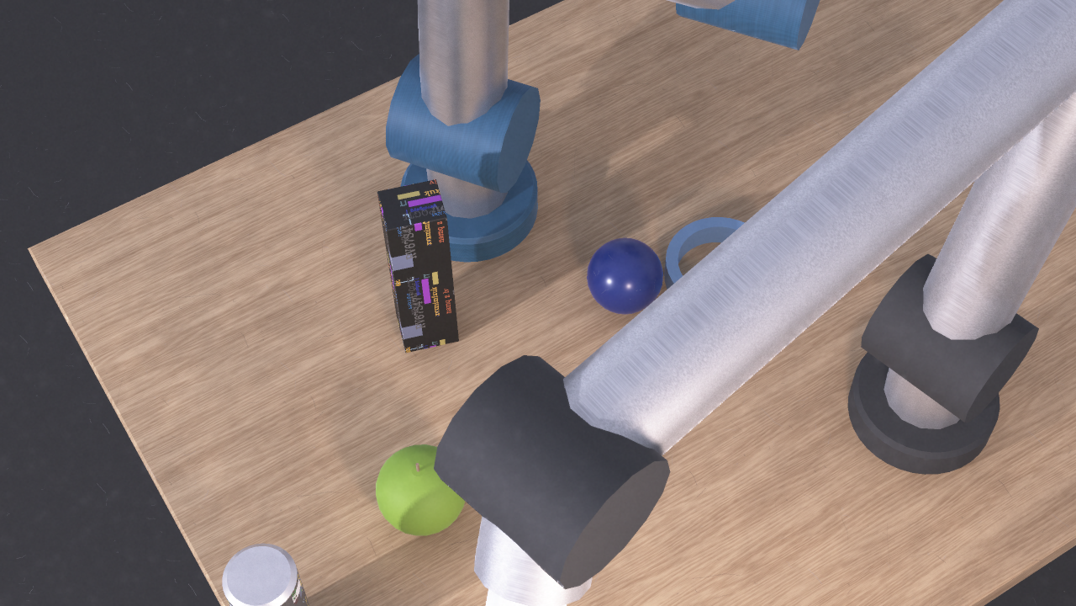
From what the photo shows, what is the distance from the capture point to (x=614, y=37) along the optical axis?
1550 millimetres

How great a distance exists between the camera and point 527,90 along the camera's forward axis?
1.293 metres

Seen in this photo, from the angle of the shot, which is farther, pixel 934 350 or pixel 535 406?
pixel 934 350

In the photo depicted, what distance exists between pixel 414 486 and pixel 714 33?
0.608 metres

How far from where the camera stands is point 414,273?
1.251m

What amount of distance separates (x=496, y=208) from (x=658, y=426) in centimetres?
55.7

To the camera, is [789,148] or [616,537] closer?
[616,537]

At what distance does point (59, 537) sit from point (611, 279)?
4.069 ft

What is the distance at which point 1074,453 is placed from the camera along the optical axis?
128.5 cm

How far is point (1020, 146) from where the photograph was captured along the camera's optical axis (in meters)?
1.045

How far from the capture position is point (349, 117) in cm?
149.5

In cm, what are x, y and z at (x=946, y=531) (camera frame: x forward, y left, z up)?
(124.7, -33.0, -18.5)

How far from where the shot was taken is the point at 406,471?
120.7 cm

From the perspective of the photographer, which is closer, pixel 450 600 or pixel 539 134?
pixel 450 600

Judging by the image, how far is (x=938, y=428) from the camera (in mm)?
1258

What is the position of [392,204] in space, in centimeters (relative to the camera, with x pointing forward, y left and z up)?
(120.8, 11.4, 7.7)

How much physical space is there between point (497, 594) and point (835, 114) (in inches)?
29.64
